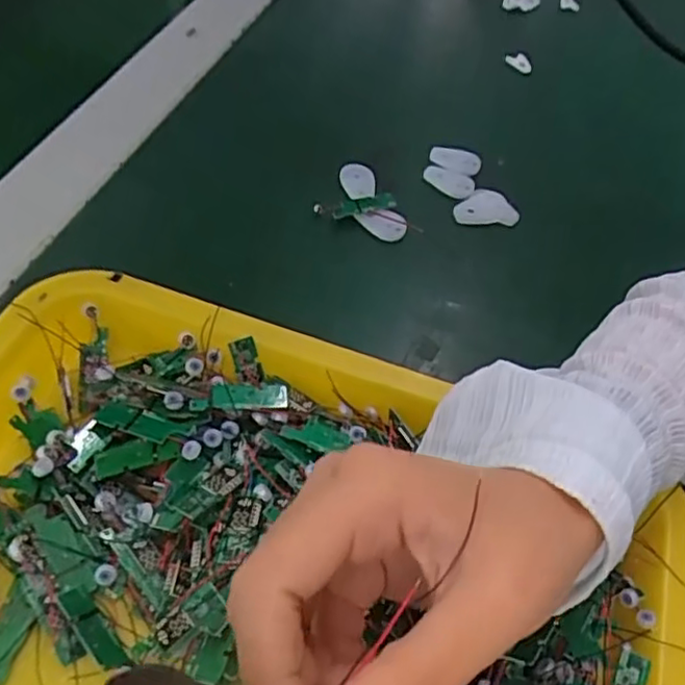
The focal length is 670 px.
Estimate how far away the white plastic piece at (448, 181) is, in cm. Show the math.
Edges: (422, 174), (474, 192)
Real size ~ 3.7 cm
Apparent size = sqrt((474 - 422)**2 + (192 - 174)**2) = 55 px
Distance = focal length * real size / apparent size = 670 * 3.7 / 55 = 45.1 cm
